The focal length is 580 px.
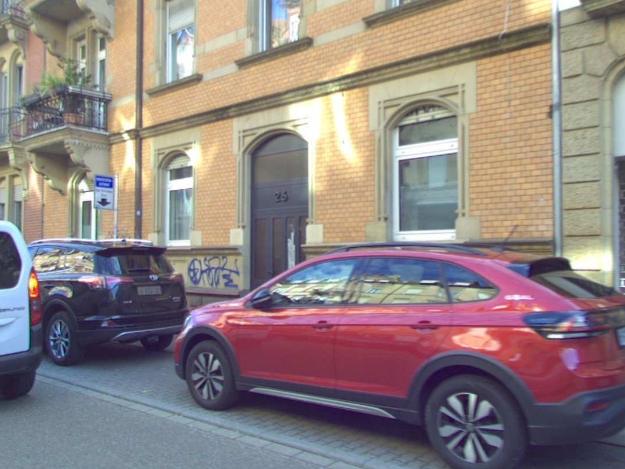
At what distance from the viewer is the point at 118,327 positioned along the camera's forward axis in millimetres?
7256

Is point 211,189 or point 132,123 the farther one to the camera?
point 132,123

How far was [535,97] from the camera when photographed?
753cm

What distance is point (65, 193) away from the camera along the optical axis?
1447 centimetres

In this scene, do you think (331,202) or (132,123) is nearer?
(331,202)

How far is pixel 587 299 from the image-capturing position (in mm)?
3643

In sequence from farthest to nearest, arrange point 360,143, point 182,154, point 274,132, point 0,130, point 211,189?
point 0,130, point 182,154, point 211,189, point 274,132, point 360,143

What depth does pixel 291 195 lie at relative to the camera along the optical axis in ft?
33.6

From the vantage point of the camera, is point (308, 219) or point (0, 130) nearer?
point (308, 219)

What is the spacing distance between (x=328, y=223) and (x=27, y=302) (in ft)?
16.6

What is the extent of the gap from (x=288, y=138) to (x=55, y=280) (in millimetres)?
5541

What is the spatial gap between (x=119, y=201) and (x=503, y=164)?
8.58m

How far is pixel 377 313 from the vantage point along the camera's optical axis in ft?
14.0

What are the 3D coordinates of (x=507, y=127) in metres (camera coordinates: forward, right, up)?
(7.71, 2.51, 1.34)

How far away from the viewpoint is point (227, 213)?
10877 mm

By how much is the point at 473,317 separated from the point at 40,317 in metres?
4.10

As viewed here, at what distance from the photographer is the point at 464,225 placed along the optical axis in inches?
317

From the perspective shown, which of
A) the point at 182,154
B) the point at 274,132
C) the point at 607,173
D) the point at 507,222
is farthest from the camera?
the point at 182,154

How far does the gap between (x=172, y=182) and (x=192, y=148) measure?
112cm

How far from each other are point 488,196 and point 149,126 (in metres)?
7.79

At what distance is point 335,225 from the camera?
30.8 feet

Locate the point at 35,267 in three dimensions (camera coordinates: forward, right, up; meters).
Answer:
(5.58, -2.78, -0.32)

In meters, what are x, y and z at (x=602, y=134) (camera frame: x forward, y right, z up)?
(7.00, 3.34, 1.13)
